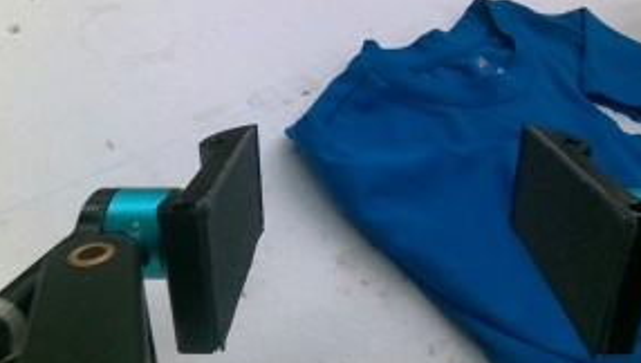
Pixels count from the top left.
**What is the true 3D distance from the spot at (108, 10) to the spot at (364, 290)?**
Approximately 21.5 cm.

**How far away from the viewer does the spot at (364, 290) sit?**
Approximately 17.6 cm.

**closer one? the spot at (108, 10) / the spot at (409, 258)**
The spot at (409, 258).

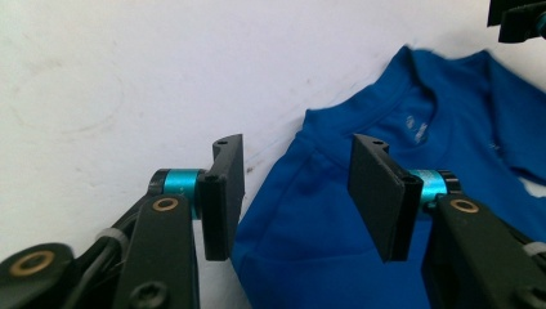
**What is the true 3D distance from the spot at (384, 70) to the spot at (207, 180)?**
Approximately 19.5 cm.

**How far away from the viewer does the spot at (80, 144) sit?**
Approximately 13.3 cm.

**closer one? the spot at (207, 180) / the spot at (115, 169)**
The spot at (207, 180).

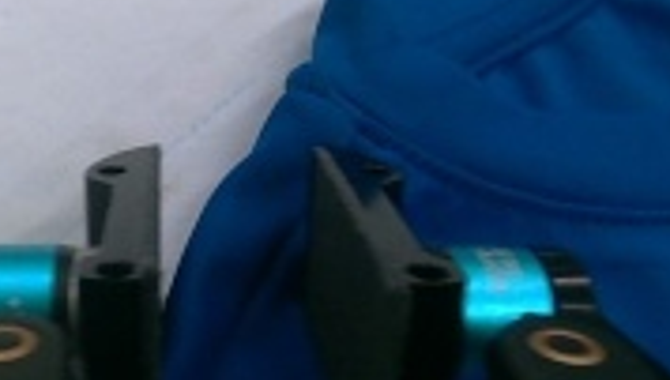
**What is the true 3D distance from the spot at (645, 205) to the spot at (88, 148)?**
Approximately 8.2 cm.

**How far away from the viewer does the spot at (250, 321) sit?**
Approximately 9.8 cm.

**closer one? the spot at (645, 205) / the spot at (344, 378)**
The spot at (344, 378).

